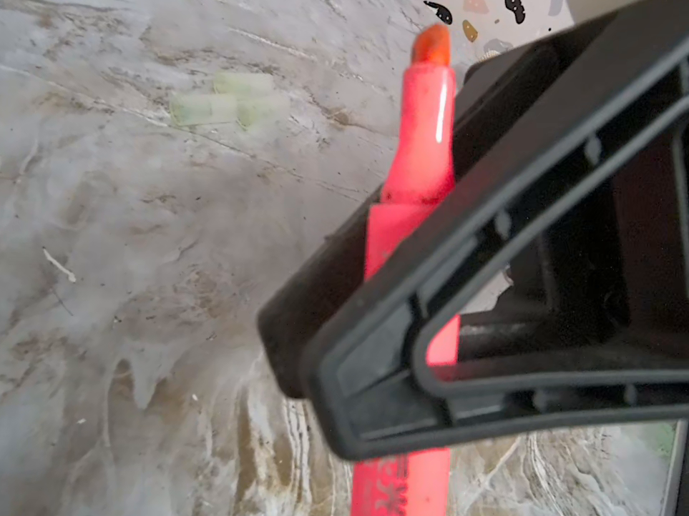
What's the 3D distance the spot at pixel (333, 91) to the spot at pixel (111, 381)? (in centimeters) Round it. About 26 centimeters
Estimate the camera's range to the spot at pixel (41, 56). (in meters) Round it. About 0.28 meters
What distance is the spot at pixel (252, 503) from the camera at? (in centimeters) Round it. About 19 centimeters
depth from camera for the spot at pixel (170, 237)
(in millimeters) About 247 millimeters
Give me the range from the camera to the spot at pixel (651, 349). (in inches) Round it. About 3 inches
